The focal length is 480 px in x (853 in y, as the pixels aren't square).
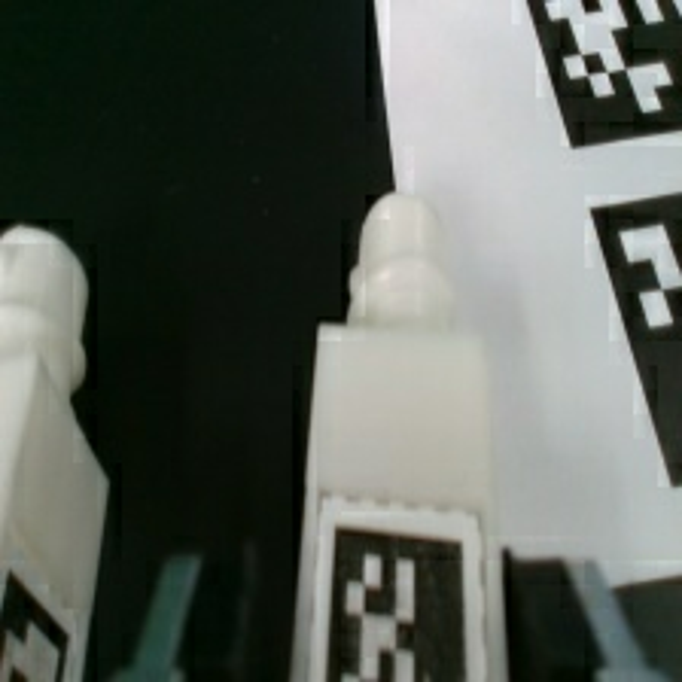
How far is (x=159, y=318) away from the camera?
13.1cm

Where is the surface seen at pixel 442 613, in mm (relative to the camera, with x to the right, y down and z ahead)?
(14, 22, 67)

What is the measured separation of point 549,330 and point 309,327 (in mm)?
61

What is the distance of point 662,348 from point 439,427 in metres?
0.07

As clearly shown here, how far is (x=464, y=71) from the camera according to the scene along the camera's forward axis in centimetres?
15.9

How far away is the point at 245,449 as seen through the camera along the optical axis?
0.12 meters

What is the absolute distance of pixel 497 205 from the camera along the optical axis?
13.8cm

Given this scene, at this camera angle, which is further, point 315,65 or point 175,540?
point 315,65

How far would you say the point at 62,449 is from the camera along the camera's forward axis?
9.7cm

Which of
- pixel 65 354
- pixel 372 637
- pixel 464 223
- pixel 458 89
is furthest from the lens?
pixel 458 89

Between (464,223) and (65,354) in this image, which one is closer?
(65,354)

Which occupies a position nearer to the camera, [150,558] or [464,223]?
[150,558]

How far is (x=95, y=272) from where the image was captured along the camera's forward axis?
13.8cm

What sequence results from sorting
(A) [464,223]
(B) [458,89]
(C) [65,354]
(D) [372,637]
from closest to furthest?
1. (D) [372,637]
2. (C) [65,354]
3. (A) [464,223]
4. (B) [458,89]

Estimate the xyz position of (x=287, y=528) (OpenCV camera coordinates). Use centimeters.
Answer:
(-1.3, 2.4, 10.8)

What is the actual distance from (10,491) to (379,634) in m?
0.06

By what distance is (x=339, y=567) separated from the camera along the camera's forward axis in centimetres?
7.0

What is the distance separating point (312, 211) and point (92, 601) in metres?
0.08

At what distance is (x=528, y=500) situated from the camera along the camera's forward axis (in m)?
0.11

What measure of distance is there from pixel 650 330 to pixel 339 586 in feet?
0.31

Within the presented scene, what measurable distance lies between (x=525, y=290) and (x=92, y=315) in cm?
11.7

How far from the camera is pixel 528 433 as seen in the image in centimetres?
11.2

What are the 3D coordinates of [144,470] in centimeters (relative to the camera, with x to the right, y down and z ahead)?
(-4.8, 1.8, 11.5)
